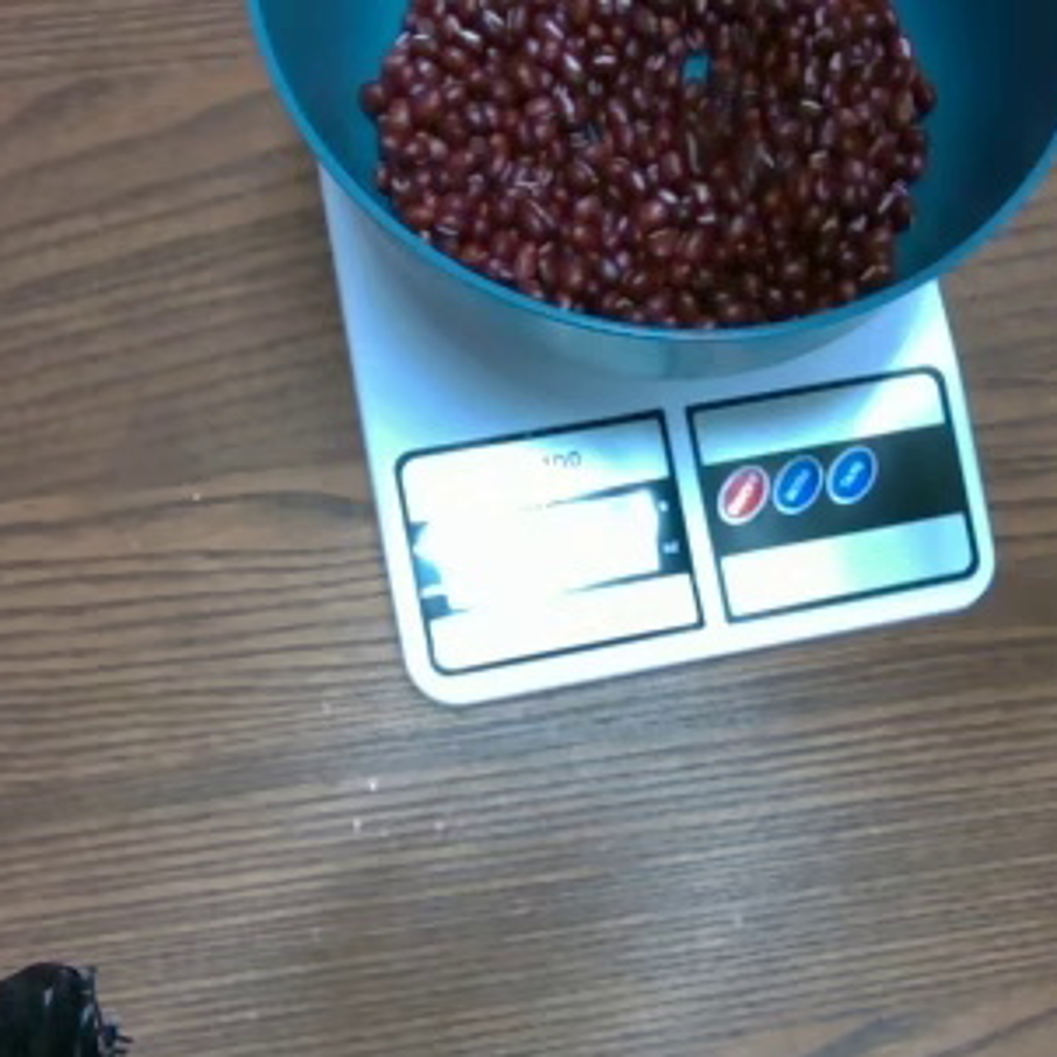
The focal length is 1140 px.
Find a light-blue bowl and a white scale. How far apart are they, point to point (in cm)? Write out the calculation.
Light-blue bowl: at (1002, 50), depth: about 25.1 cm
White scale: at (638, 526), depth: about 28.6 cm
Offset across the image: about 13.1 cm
Depth offset = 28.6 - 25.1 = 3.5 cm
Total distance = sqrt(offset across the image^2 + depth offset^2) = sqrt(13.1^2 + 3.5^2) = 13.6 cm
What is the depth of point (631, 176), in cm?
25.8
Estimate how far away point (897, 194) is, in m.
0.27
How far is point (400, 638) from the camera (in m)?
0.29
